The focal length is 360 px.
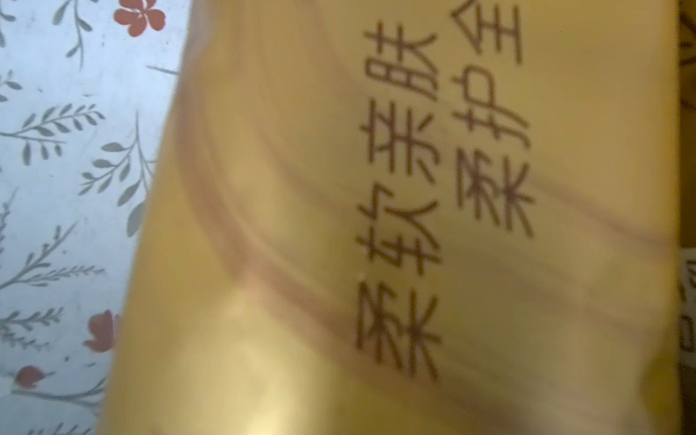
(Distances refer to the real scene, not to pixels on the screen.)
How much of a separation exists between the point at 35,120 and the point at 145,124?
0.038 m

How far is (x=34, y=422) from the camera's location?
4.86 inches

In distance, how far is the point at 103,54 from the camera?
0.136 metres

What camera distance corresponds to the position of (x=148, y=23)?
0.445 feet

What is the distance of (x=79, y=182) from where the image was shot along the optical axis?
0.430 ft

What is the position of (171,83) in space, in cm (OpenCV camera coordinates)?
(-6.1, -4.5, 13.2)

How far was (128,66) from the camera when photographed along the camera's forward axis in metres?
0.134

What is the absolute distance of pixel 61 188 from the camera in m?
0.131

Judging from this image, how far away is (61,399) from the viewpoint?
124 mm

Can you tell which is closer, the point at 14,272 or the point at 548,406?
the point at 548,406

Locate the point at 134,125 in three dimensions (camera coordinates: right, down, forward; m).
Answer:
(-0.073, -0.030, 0.132)

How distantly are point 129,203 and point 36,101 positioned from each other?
0.163ft

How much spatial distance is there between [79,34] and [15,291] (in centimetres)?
8.5

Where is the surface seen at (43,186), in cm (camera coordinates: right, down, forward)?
(-10.1, -1.0, 13.2)

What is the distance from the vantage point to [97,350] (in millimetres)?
124

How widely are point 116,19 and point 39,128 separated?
45 millimetres

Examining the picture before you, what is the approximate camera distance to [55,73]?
0.447 feet
